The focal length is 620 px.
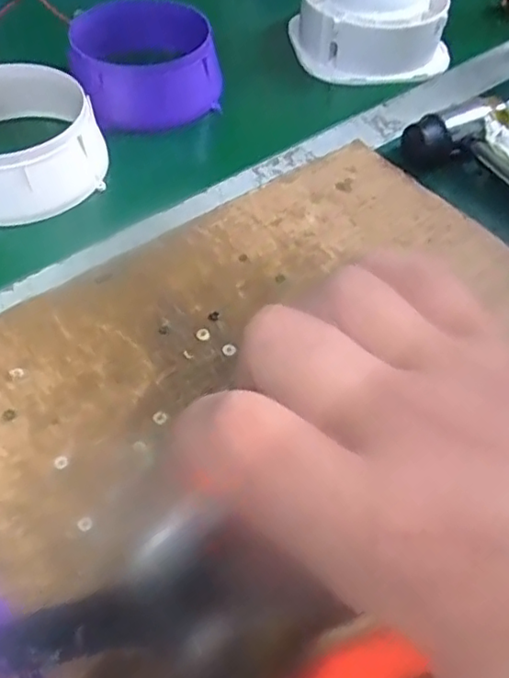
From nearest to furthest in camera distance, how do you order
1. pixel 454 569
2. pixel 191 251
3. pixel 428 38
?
pixel 454 569 → pixel 191 251 → pixel 428 38

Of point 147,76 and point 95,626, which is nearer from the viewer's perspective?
point 95,626

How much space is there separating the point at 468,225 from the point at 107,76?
28.5 cm

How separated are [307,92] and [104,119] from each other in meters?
0.36

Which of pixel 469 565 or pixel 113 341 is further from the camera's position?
pixel 113 341

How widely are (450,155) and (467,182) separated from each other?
2.4cm

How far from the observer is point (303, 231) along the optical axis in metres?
0.40

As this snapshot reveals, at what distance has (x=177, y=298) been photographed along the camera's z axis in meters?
0.36

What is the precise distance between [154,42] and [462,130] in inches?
9.90

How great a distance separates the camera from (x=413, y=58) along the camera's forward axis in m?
0.56

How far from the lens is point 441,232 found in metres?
0.41

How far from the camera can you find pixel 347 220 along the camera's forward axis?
1.348ft

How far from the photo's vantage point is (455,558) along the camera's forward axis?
4.98 inches

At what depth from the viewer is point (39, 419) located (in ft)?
1.01

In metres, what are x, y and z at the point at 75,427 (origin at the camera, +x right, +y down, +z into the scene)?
(-0.088, 0.043, 0.306)

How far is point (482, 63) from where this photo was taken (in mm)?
543

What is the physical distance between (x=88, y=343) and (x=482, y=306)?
0.760ft

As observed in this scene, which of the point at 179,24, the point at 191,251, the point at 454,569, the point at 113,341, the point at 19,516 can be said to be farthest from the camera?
the point at 179,24

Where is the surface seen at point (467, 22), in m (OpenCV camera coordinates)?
(0.263, -0.391, 0.747)

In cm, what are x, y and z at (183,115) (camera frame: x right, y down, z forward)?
(-5.9, -18.5, 49.8)

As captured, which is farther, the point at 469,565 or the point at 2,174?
the point at 2,174

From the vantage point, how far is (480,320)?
0.37m

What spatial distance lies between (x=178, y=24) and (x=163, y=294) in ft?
0.85
